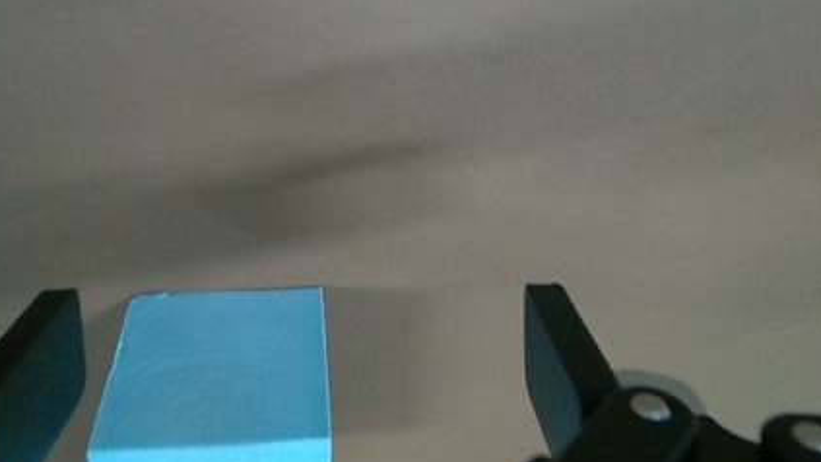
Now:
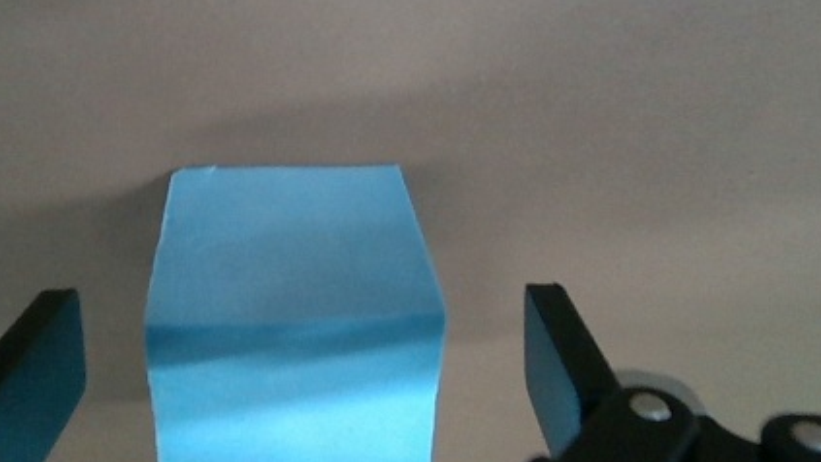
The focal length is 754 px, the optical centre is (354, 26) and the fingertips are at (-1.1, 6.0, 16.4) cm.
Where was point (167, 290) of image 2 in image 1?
[112, 418]
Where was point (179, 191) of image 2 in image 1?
[134, 317]
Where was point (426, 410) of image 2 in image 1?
out of view
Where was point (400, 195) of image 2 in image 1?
[314, 320]
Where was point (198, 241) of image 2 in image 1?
[143, 370]
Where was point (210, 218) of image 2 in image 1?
[157, 345]
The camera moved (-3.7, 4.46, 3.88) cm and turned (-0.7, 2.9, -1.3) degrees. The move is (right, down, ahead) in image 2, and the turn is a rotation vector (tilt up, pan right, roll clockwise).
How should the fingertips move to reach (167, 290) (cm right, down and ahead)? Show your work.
Same point in image 1: (112, 418)
Lens distortion: small
Corrected for the turn = (112, 418) rotated by (0.7, -2.9, 1.3) degrees = (62, 407)
Disparity in y = 407 - 290 = 117 px
Pixels from centre = 407 - 26 = 381 px
Depth = (focal length × move down - pixels from centre × move ahead) / disparity = (754 × 4.46 - 381 × 3.88) / 117 = (3362.84 - 1478.28) / 117 = 1884.56 / 117 = 16.1 cm
Right of the camera = (x - centre x) × depth / focal length = (167 - 354) × 16.1 / 754 = -4.0 cm
Down from the camera = (y - centre y) × depth / focal length = (290 - 26) × 16.1 / 754 = 5.6 cm
Offset = (right, down, depth) - fingertips = (-4.0, 5.6, 16.1) - (-1.1, 6.0, 16.4) = (-2.9, -0.4, -0.3) cm
Would closing now pinch that exact spot? maybe
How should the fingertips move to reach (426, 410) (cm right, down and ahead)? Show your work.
Same point in image 1: out of view, so can't triangulate
Depth by eye ≈ 15.3 cm
Right of the camera = (x - centre x) × depth / focal length = (426 - 354) × 15.3 / 754 = 1.5 cm
Down from the camera = (y - centre y) × depth / focal length = (410 - 26) × 15.3 / 754 = 7.8 cm
Offset = (right, down, depth) - fingertips = (1.5, 7.8, 15.3) - (-1.1, 6.0, 16.4) = (2.6, 1.8, -1.1) cm
Would closing now pinch that exact spot? maybe
